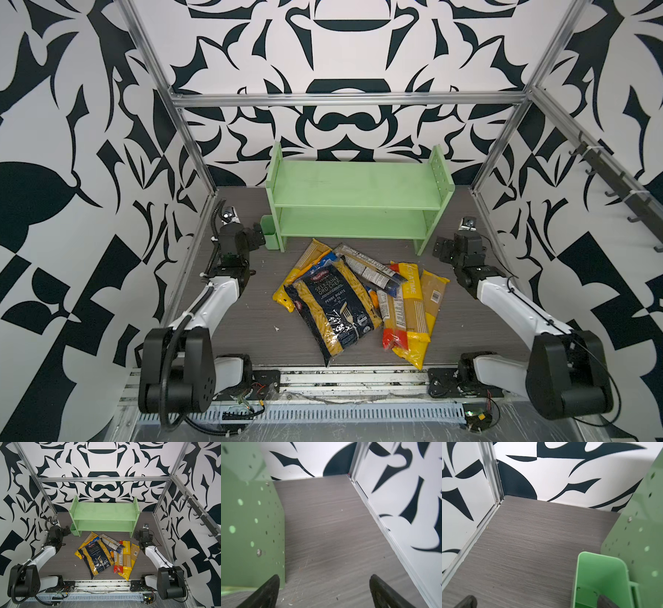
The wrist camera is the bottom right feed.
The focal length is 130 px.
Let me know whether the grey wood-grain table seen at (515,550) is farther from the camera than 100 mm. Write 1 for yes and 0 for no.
1

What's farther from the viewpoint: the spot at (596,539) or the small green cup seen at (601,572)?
The spot at (596,539) lies farther out.

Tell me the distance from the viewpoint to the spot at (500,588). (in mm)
The depth is 238 mm.

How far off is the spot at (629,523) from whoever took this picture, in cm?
Around 22.2 cm.

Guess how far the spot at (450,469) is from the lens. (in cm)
Its depth is about 27.4 cm.

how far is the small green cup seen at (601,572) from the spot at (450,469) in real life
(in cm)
About 38.1 cm, straight-line.

